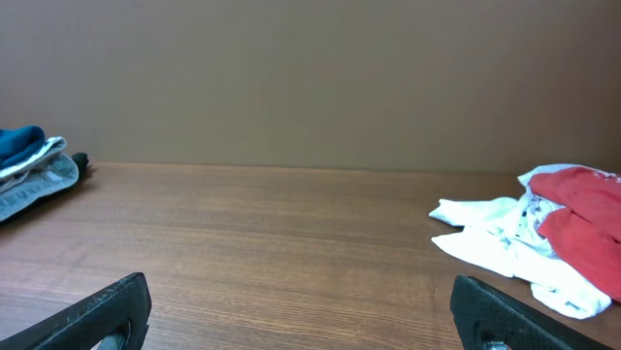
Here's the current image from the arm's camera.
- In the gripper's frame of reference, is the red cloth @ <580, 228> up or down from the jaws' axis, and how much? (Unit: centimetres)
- down 14.6cm
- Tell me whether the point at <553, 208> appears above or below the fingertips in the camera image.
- above
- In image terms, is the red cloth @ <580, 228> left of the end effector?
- nope
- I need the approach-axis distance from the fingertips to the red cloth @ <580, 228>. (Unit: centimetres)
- 24.7cm
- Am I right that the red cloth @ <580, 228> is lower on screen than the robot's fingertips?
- nope
